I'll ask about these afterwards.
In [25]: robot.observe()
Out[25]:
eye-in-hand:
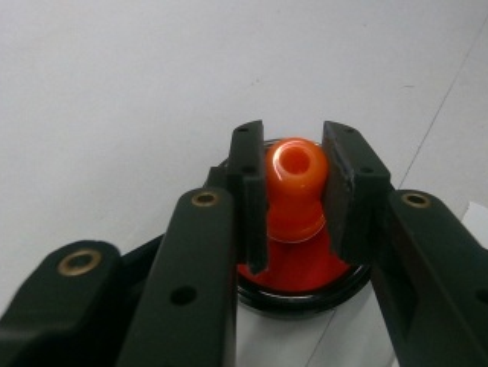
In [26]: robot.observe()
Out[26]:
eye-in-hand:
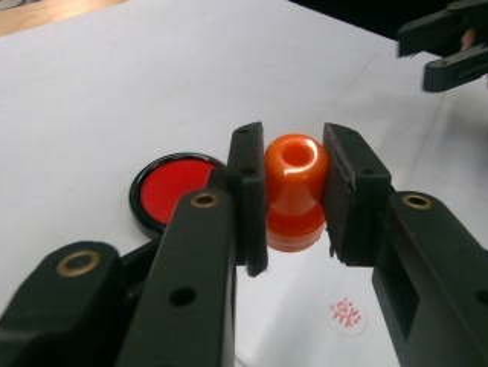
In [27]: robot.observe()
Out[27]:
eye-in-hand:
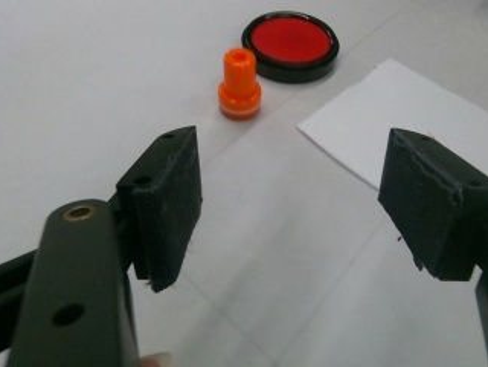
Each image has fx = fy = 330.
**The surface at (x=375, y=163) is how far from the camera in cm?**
18.4 cm.

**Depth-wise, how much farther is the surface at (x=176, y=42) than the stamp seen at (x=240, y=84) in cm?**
5.9 cm.

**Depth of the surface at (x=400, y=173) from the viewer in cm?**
9.8 cm.

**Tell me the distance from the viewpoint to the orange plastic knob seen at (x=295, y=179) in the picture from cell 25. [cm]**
9.8 cm.

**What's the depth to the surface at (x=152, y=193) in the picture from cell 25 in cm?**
14.0 cm.

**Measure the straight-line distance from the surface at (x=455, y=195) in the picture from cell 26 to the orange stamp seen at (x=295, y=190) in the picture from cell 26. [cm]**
21.3 cm.

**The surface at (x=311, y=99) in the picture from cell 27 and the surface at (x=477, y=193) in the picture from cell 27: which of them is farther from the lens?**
The surface at (x=311, y=99) in the picture from cell 27.

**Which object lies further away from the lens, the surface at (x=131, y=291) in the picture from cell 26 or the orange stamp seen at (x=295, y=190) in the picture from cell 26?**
The orange stamp seen at (x=295, y=190) in the picture from cell 26.

